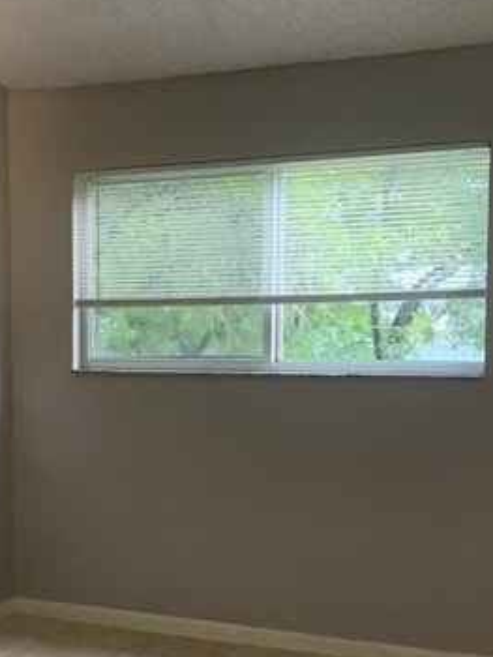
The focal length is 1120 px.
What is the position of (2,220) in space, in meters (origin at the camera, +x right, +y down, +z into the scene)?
(-1.05, -0.46, 4.81)

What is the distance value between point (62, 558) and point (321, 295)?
5.24 feet

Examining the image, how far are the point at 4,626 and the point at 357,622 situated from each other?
1.49m

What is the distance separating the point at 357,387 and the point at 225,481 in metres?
0.66

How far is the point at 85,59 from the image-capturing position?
4.51 meters

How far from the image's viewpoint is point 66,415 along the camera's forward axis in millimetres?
4749

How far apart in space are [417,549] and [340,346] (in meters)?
0.82

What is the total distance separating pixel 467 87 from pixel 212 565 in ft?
6.74

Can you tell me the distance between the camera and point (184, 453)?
4568 mm

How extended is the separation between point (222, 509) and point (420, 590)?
84 cm

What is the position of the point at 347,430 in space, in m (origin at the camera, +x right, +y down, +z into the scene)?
(0.38, 0.39, 4.32)

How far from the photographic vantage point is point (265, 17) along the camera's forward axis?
13.4 feet

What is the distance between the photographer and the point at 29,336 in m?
4.82

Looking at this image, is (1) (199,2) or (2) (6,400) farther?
(2) (6,400)

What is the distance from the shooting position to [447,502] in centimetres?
419

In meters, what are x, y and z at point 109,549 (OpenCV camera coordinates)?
(-0.58, 0.94, 4.68)

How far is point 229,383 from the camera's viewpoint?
177 inches

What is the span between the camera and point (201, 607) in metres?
4.55

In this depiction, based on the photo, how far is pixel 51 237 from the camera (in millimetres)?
4789
